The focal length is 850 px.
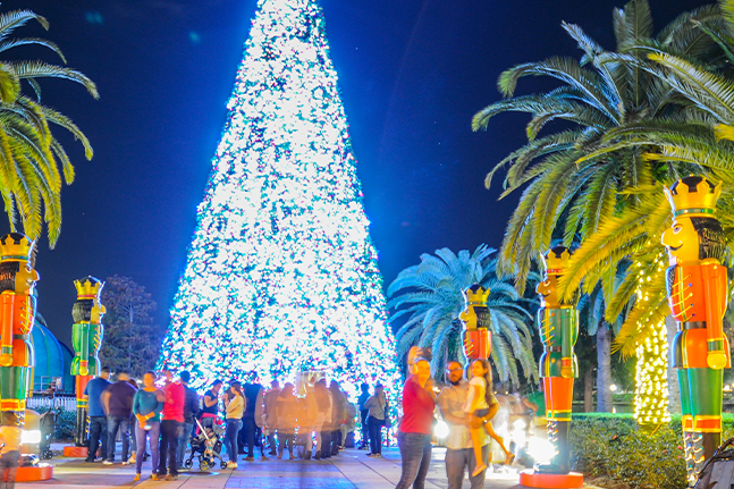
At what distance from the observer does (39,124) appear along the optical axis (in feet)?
48.5

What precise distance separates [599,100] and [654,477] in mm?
8994

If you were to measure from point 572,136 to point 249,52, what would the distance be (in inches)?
312

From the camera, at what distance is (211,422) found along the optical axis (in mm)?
16597

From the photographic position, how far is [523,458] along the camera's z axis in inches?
647

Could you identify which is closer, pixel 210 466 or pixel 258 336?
pixel 210 466

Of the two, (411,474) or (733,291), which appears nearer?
(411,474)

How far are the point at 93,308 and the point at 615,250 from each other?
10725 millimetres

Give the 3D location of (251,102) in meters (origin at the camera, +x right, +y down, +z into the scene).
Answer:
(-2.82, -3.46, 20.50)

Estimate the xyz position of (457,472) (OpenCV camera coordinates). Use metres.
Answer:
(0.95, 2.41, 9.10)

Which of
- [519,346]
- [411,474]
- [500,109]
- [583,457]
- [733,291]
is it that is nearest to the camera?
[411,474]

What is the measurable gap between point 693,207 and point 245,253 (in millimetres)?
12383

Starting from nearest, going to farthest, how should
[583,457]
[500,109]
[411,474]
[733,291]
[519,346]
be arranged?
[411,474] → [733,291] → [583,457] → [500,109] → [519,346]

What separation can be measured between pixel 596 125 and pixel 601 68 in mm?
1521

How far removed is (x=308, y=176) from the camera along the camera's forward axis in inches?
799

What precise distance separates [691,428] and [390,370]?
1187 centimetres

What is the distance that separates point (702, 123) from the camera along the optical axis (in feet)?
45.9

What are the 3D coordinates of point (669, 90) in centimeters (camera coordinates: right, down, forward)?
(602, -308, 1734)

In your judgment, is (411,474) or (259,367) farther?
(259,367)

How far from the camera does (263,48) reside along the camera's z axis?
20495 mm

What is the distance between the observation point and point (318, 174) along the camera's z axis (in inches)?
802

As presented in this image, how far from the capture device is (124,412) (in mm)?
14463

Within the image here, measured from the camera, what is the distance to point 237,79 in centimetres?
2067
